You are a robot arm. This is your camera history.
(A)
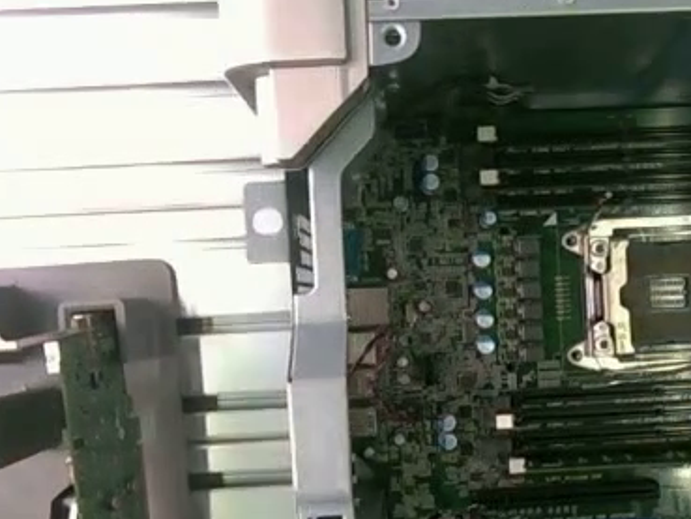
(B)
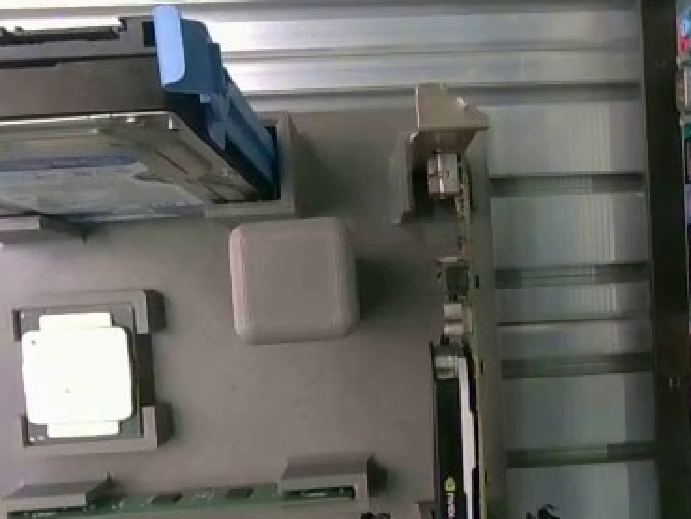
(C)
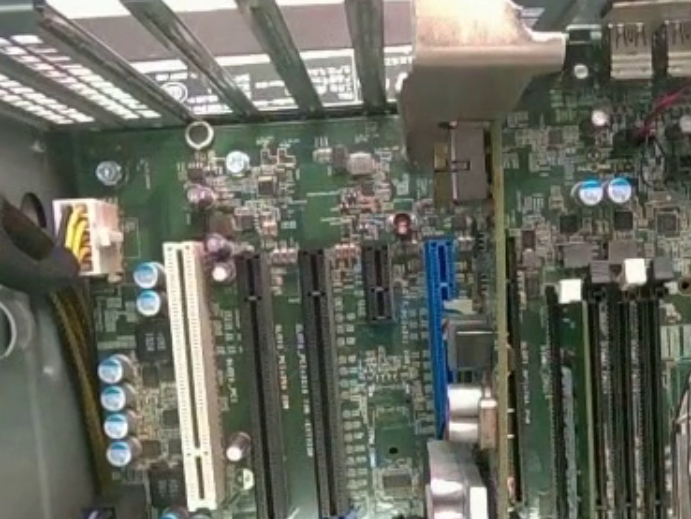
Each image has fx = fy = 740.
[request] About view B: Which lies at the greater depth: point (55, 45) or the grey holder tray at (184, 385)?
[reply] the grey holder tray at (184, 385)
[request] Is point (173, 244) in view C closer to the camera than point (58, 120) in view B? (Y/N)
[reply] N
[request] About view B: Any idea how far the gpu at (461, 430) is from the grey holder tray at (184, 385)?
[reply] 13.3 cm
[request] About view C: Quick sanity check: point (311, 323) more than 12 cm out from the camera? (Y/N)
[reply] Y
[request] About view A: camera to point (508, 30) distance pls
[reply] 22.5 cm
